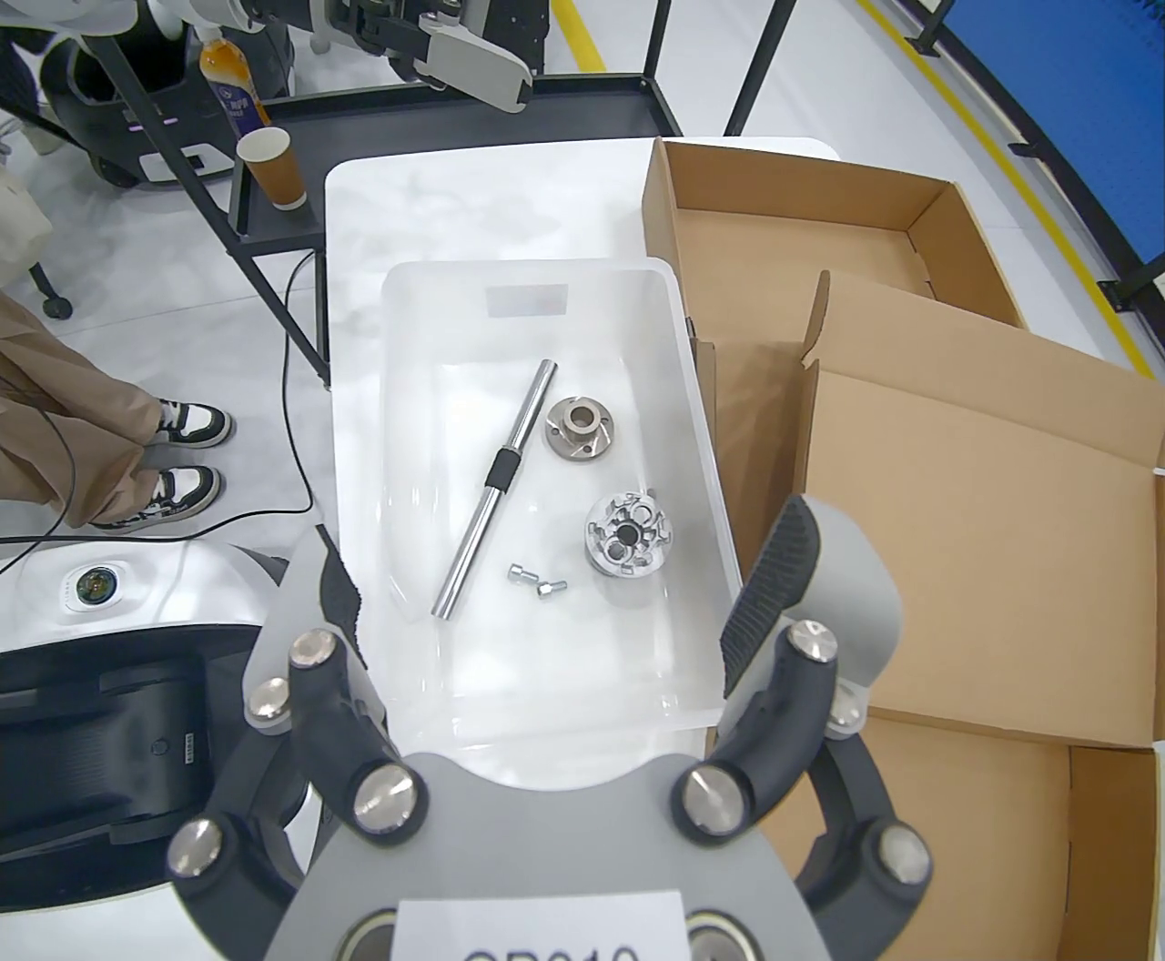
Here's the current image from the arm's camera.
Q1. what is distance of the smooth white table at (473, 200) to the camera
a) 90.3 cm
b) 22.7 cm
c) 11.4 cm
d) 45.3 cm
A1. d

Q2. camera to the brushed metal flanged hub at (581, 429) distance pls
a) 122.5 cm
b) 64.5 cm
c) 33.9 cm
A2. c

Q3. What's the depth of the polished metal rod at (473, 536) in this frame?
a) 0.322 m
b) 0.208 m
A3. a

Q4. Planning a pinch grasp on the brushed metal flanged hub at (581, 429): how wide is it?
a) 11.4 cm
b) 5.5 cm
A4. b

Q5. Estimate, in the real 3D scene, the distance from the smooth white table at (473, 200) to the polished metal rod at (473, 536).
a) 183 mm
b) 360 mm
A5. b

